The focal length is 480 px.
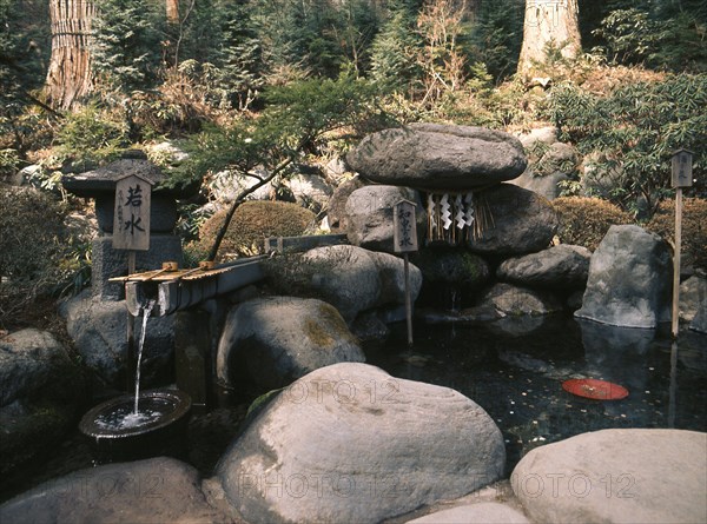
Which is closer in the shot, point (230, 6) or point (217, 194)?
point (217, 194)

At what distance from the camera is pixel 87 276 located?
261 inches

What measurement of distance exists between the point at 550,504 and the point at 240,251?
7147mm

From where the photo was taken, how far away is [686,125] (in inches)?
388

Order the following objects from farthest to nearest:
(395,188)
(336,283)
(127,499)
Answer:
(395,188), (336,283), (127,499)

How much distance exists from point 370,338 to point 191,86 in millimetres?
11101

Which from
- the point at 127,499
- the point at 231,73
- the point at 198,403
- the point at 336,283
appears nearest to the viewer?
the point at 127,499

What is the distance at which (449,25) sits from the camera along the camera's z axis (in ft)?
58.9

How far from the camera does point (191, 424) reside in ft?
15.3

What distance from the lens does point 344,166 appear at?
14.1 meters

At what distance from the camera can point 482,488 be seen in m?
3.32

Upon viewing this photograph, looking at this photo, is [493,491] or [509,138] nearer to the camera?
[493,491]

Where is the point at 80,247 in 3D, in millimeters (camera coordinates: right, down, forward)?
(-4503, -233, 7934)

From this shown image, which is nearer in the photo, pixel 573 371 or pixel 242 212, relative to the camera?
pixel 573 371

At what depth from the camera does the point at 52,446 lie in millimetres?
4203

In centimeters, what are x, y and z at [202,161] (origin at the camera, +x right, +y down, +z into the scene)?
(-175, -116, 555)

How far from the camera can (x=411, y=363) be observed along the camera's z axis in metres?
6.43

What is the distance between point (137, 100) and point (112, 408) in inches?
458

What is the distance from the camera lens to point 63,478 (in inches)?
133

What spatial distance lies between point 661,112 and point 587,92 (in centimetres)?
355

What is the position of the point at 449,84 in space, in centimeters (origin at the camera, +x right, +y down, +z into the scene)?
(357, -661, 1784)

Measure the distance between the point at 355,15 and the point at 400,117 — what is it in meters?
7.61

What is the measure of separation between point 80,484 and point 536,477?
2991mm
